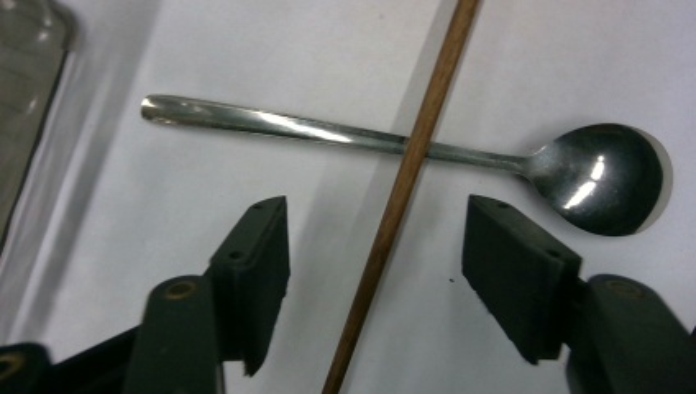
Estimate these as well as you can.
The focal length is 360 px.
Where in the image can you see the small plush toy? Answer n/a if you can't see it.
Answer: n/a
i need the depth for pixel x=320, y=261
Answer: 12.6 centimetres.
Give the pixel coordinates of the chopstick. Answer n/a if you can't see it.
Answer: x=398, y=197
